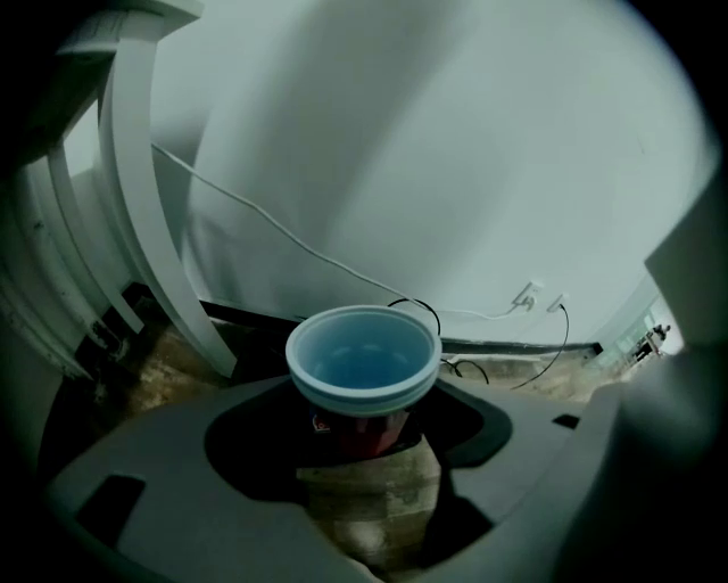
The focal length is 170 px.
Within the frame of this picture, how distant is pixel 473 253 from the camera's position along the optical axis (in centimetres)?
34.9

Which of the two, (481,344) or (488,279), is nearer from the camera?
(488,279)

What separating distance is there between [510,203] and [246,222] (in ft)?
1.777

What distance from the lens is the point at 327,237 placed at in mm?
330

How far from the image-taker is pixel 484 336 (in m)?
0.594

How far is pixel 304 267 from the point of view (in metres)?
0.381

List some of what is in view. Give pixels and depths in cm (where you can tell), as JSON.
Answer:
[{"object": "thin cable", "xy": [289, 235]}, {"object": "white wall", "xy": [455, 171], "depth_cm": 24.0}, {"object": "paper cup", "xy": [362, 362], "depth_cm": 11.6}]

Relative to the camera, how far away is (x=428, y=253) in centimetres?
35.4

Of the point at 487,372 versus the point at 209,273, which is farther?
the point at 487,372

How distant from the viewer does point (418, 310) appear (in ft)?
1.567

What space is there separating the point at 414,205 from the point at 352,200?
11.3 cm

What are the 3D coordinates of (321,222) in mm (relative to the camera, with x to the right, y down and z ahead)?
(-80, -130, 308)

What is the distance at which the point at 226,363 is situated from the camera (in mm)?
351

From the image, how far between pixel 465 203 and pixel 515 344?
0.793 metres

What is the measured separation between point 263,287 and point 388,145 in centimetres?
42.7

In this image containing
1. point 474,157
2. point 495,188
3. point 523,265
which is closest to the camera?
point 474,157

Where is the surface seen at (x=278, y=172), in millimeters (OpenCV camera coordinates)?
(-146, -203, 242)

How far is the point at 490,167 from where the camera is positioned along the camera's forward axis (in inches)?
8.91
